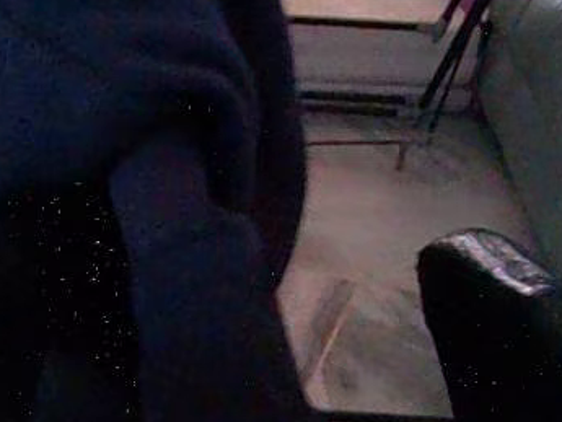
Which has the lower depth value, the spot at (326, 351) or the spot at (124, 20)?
the spot at (124, 20)
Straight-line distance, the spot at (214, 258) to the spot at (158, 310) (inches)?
roughly 0.3 inches
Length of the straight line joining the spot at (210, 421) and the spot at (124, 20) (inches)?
roughly 2.1 inches
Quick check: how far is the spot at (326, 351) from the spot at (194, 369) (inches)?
roughly 34.5 inches
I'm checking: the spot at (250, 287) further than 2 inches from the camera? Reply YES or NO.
YES
